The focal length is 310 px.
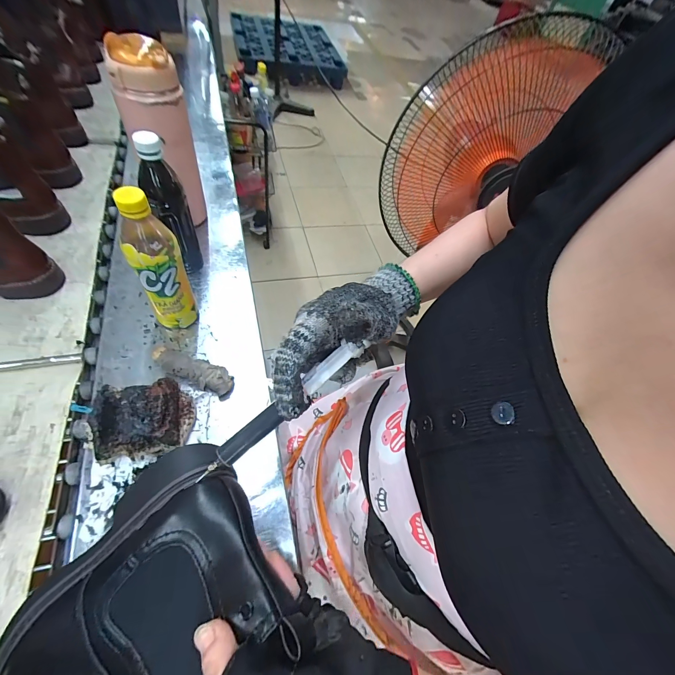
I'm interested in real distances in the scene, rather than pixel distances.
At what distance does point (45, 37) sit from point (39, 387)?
0.815 m

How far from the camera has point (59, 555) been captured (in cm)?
35.0

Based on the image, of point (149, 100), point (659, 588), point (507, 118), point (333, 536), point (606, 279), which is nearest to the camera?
point (659, 588)

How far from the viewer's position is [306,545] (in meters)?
0.358

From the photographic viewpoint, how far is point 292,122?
243.3 centimetres

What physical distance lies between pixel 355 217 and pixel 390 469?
183.0 centimetres

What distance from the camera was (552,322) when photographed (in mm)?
158

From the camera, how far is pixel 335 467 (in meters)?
0.330

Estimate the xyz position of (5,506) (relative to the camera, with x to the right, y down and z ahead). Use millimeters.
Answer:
(-385, 196, 354)

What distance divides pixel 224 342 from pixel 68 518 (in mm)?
279

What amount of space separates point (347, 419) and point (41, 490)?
38.1cm

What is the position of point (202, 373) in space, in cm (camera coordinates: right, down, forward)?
(-19.2, 5.1, 43.4)

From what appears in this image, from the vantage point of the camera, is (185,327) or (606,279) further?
(185,327)

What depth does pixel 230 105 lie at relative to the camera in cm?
114.8

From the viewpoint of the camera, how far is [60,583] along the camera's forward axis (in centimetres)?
22.6

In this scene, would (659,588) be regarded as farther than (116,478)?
No

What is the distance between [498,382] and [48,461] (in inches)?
20.55

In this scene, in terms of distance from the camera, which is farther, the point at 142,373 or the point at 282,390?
the point at 142,373

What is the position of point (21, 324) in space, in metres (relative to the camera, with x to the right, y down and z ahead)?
(-0.488, -0.021, 0.472)

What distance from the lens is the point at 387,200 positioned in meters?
0.687

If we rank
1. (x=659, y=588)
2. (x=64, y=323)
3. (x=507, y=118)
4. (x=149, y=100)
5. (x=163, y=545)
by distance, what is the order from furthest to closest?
1. (x=507, y=118)
2. (x=64, y=323)
3. (x=149, y=100)
4. (x=163, y=545)
5. (x=659, y=588)

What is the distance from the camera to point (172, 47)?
1112 millimetres

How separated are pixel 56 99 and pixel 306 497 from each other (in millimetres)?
971
